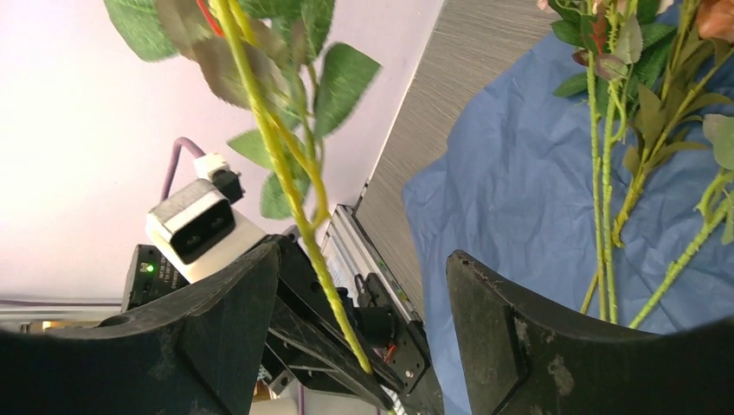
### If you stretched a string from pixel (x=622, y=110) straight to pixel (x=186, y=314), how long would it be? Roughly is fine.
Just about 361 mm.

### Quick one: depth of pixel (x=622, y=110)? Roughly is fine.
I'd estimate 313 mm.

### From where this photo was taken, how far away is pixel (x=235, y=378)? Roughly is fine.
About 99 mm.

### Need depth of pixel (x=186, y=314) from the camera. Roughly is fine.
About 75 mm from the camera.

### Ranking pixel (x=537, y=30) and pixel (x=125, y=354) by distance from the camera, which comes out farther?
It would be pixel (x=537, y=30).

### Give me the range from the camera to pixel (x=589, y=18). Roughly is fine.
Approximately 324 mm.

